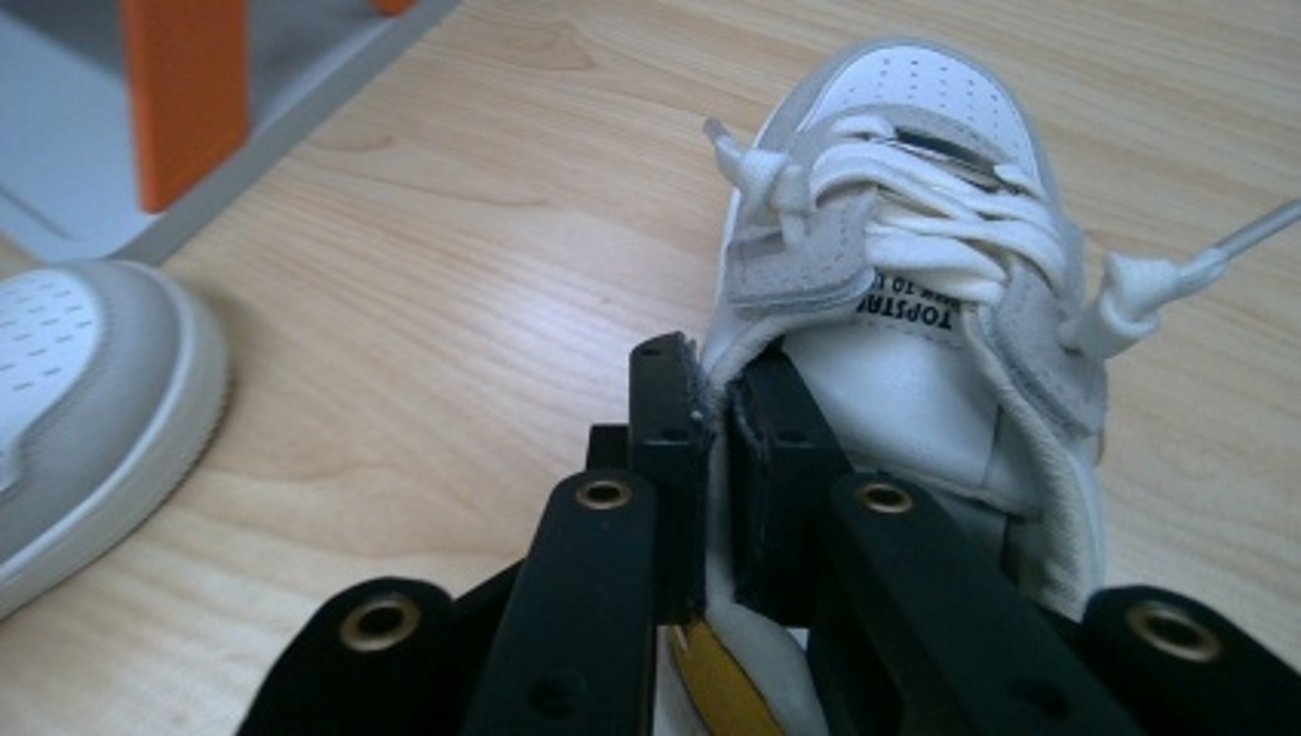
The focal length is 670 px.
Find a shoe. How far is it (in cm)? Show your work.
Position in the image: (111, 338)
Endpoints: (113, 262), (113, 544)
Size in the image = 544 - 262 = 282 px
Actual size ≈ 7.2 cm
Distance = focal length × actual size / size in the image = 670 × 7.2 / 282 = 17.1 cm
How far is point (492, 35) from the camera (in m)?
0.252
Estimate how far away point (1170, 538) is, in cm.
16.1
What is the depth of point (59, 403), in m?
0.149
